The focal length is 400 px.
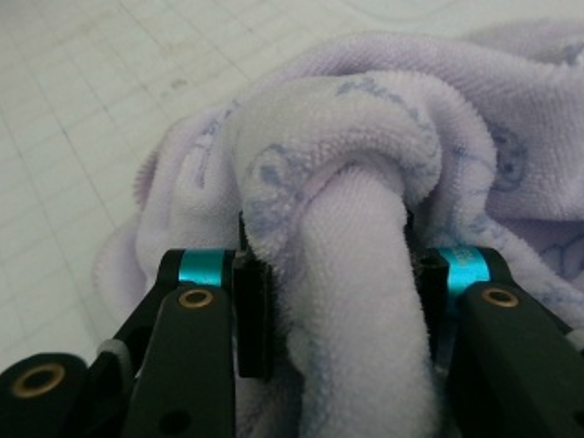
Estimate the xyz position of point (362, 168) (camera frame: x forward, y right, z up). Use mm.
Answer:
(78, 14, 10)

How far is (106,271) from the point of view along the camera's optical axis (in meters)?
0.151

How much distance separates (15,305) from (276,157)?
0.139 meters

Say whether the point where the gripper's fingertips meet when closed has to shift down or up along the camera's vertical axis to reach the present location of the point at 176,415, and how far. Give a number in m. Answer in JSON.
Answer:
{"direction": "down", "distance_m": 0.017}

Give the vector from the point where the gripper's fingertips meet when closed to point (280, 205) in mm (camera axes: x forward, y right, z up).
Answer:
(-36, -8, 9)

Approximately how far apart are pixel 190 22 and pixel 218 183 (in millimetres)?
182

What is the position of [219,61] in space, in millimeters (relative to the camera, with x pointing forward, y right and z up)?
(217, -40, 87)

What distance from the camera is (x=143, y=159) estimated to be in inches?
7.28

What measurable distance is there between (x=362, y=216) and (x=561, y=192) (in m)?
0.059

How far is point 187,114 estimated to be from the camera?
7.79 inches

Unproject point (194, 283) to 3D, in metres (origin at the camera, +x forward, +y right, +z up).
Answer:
(0.082, -0.020, -0.013)

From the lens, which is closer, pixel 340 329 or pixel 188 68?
pixel 340 329

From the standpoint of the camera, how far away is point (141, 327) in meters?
0.070

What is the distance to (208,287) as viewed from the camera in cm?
7.5

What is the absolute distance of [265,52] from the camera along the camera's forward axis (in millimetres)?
217

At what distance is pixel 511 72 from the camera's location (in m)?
0.085

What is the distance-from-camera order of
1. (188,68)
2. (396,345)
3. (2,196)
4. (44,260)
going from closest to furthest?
(396,345)
(44,260)
(2,196)
(188,68)

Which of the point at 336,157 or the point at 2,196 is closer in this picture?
the point at 336,157

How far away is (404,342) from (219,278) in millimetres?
38

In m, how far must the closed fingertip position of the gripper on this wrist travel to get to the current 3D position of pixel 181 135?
0.053

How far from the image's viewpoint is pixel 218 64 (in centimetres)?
21.5

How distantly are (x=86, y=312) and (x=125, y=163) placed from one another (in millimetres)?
72

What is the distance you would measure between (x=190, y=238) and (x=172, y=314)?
45mm

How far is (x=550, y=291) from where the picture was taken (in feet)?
0.276

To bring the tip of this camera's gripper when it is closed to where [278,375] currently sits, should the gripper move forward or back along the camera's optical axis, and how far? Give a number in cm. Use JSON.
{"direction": "back", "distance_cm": 2.5}

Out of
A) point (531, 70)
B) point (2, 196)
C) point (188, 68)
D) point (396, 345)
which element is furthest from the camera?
point (188, 68)
